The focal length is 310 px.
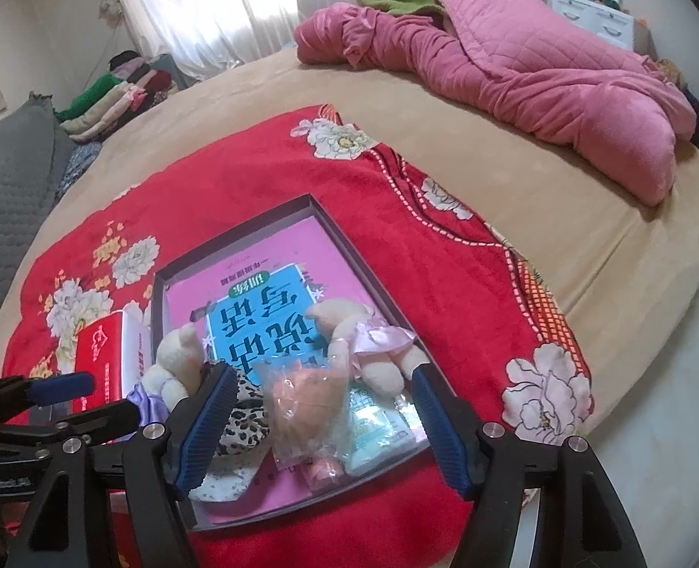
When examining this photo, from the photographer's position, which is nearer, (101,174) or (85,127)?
(101,174)

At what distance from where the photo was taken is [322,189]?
15.66 inches

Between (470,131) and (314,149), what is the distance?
270 mm

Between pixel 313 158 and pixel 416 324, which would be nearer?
pixel 416 324

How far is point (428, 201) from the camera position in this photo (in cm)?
34.3

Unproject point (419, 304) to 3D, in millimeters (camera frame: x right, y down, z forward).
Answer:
(61, 17, 265)

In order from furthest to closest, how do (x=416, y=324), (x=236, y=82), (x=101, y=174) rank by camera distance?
(x=236, y=82), (x=101, y=174), (x=416, y=324)

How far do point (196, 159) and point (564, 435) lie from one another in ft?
2.388

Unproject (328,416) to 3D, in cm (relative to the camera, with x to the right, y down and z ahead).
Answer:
(-1.2, 8.0, 17.6)

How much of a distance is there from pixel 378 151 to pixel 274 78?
2.624ft

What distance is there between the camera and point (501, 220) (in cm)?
32.2

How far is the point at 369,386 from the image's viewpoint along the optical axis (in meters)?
0.194

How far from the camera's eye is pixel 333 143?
0.467 metres

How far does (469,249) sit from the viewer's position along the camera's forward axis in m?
0.297

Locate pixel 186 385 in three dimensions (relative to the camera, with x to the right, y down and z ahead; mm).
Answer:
(-106, 67, 175)

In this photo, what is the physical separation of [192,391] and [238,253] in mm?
213

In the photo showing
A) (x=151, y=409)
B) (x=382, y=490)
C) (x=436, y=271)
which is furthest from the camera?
(x=436, y=271)

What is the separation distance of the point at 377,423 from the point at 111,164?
3.977ft

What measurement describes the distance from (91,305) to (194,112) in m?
0.840

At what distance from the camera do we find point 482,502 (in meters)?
0.052

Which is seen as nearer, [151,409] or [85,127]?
[151,409]

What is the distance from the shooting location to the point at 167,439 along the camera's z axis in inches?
2.68

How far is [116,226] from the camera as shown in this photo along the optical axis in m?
0.486
